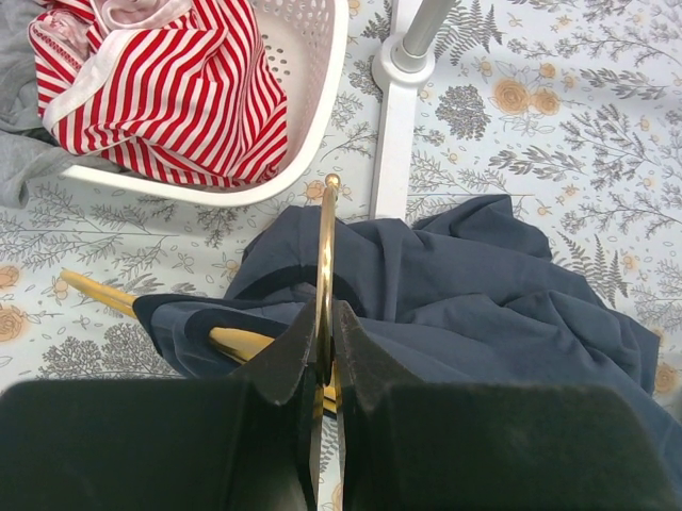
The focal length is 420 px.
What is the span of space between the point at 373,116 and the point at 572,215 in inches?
9.09

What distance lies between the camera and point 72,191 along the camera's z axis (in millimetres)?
365

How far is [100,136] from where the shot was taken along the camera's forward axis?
29.1 centimetres

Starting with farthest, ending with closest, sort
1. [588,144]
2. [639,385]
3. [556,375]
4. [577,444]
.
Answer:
[588,144] → [639,385] → [556,375] → [577,444]

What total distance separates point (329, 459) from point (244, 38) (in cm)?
35.6

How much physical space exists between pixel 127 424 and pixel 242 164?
32.1 centimetres

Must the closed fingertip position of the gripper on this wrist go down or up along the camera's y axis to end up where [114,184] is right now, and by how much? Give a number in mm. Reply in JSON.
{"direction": "up", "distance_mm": 70}

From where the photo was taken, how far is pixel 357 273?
1.134 feet

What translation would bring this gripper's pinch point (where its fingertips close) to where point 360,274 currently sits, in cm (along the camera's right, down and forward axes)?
(2.4, -0.6, 19.5)

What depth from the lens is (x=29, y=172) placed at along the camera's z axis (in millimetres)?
262

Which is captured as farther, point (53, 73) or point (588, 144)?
point (588, 144)

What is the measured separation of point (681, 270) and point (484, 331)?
276 millimetres

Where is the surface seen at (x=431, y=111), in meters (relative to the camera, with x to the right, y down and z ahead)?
(0.101, -0.152, 0.427)

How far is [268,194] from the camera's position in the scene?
298 millimetres

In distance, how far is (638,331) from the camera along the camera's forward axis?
0.359 metres

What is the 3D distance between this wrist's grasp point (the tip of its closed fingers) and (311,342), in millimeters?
45

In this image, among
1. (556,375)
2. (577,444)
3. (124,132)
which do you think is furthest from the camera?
(556,375)

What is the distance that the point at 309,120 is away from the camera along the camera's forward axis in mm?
334

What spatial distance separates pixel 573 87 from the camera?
0.457 metres

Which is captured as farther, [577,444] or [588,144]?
[588,144]

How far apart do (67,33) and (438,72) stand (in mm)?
333

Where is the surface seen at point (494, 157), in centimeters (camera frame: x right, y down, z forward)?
(16.8, -10.6, 42.9)

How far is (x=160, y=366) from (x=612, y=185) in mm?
486

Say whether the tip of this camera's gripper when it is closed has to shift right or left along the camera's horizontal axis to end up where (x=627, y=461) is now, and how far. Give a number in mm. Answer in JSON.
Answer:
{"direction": "right", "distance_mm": 23}

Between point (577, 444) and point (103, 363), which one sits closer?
point (577, 444)

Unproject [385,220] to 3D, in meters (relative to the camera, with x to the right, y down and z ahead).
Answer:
(0.044, -0.032, 0.351)

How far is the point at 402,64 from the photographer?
1.288 feet
